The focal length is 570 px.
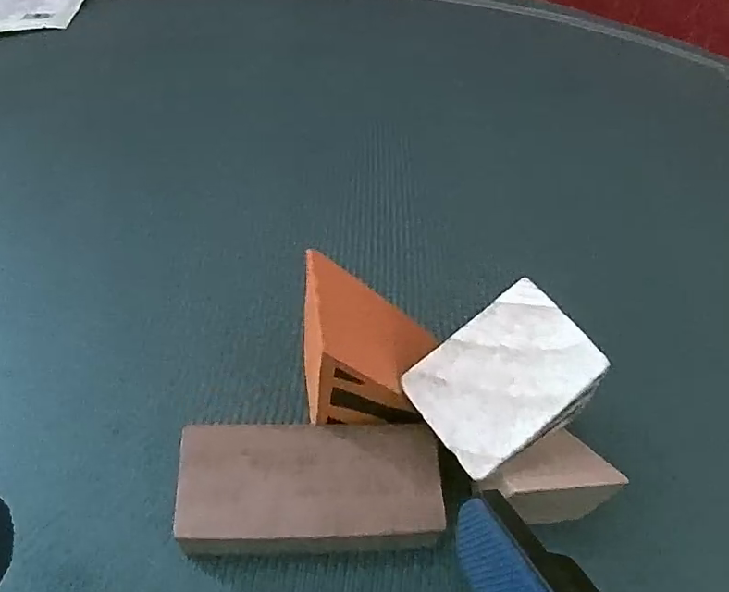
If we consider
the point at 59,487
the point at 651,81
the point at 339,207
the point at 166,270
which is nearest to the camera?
the point at 59,487

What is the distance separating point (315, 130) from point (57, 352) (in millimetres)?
143

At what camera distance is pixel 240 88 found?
0.850ft

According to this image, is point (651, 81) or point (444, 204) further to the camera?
point (651, 81)

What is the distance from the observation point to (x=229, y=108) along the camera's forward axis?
0.245 m

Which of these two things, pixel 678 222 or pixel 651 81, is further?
pixel 651 81

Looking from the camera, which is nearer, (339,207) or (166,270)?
(166,270)

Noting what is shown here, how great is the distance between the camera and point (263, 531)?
0.110 metres

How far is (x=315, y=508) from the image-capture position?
11.5cm

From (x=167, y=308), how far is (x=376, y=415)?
7.5 cm

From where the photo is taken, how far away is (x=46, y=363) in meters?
0.145

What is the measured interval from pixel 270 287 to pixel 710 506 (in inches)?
6.04

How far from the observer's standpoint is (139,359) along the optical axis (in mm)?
150

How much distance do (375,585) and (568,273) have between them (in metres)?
0.128

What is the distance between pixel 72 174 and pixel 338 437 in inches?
6.23

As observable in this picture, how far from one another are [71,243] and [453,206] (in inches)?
5.50

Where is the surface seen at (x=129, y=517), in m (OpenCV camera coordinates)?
(-0.054, 0.053, 0.119)

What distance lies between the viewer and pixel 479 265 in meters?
0.193

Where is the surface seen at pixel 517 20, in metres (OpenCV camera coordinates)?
(0.118, -0.195, 0.367)

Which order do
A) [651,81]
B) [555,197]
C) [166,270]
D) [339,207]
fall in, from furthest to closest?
1. [651,81]
2. [555,197]
3. [339,207]
4. [166,270]

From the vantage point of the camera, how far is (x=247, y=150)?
8.80 inches

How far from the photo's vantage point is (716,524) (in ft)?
0.449

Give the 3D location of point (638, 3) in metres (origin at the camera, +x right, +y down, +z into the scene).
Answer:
(0.271, -0.270, 0.441)
